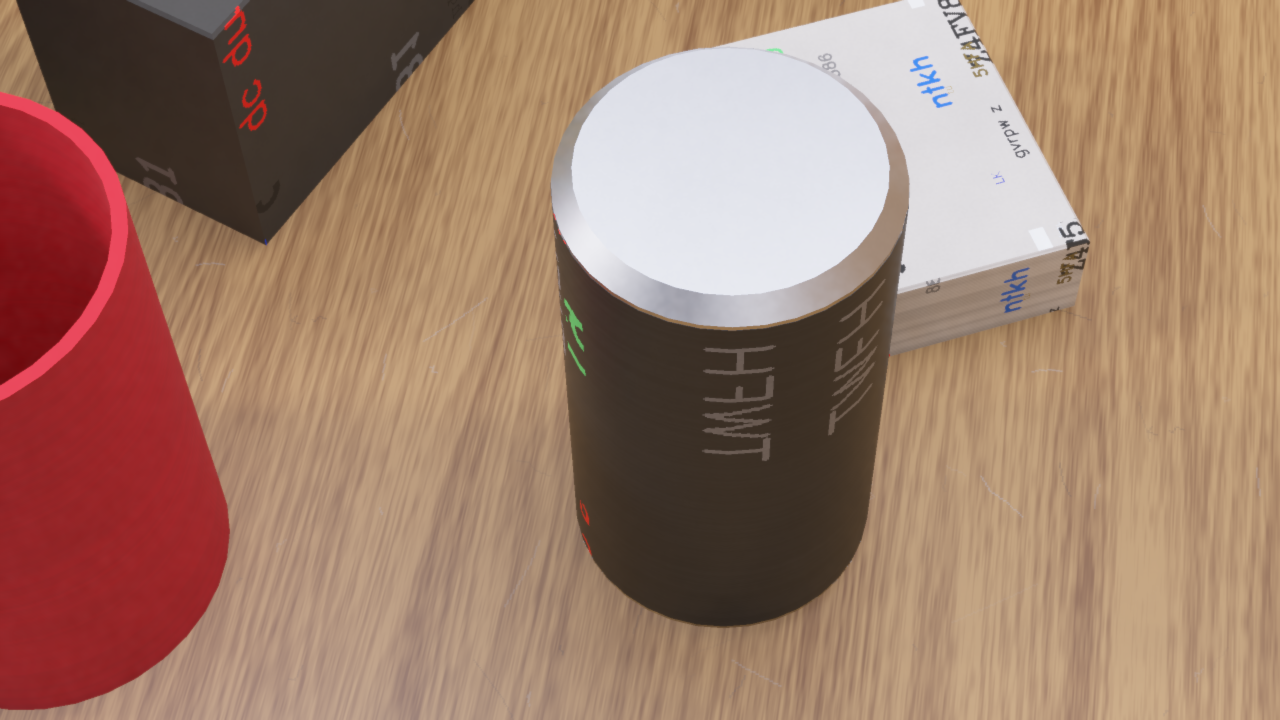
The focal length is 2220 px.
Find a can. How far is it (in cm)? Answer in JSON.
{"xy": [726, 326], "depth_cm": 39.0}
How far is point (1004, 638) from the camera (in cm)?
48.6
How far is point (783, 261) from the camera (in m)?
0.39
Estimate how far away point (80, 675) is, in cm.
47.2
